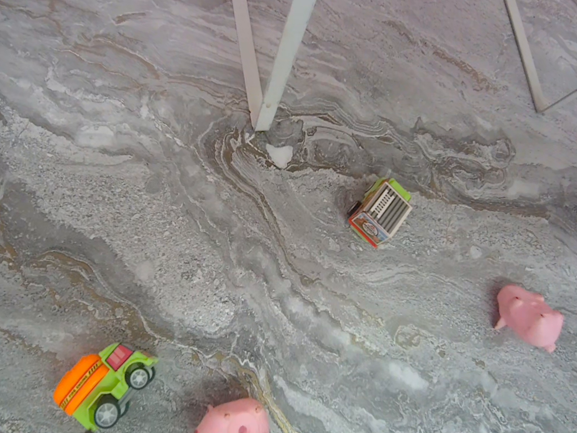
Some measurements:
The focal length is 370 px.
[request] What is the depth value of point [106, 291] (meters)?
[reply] 0.229
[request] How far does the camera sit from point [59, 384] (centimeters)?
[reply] 18.9
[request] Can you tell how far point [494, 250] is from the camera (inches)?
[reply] 12.7
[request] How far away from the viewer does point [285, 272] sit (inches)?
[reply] 10.4
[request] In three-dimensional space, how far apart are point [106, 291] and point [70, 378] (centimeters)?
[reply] 5.3
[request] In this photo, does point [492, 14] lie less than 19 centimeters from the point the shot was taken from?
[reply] No.
